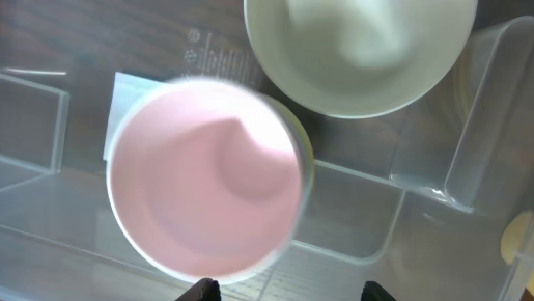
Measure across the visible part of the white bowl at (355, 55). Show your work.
Real size ≈ 10.5 cm
Opposite edges: (257, 59), (456, 59)
Size in pixels = 456 - 257 = 199 px
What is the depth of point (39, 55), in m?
0.265
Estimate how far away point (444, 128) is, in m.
0.247
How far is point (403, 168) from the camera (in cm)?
25.4
